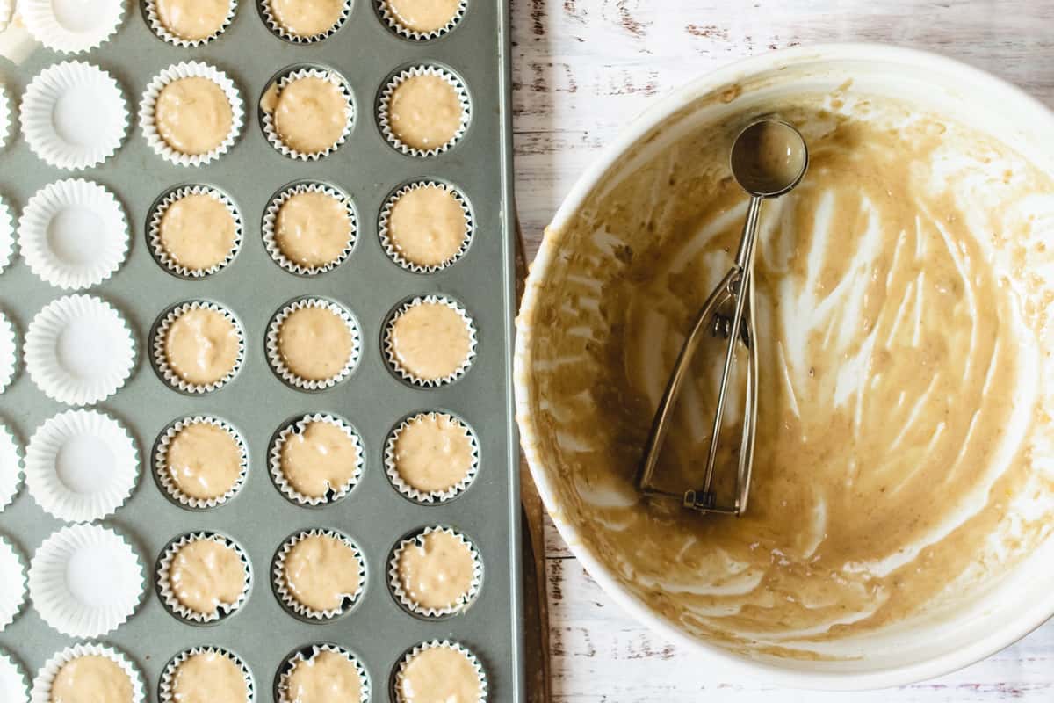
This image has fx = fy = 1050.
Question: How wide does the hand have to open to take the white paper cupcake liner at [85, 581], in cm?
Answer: 5.3cm

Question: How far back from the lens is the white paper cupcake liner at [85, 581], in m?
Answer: 0.491m

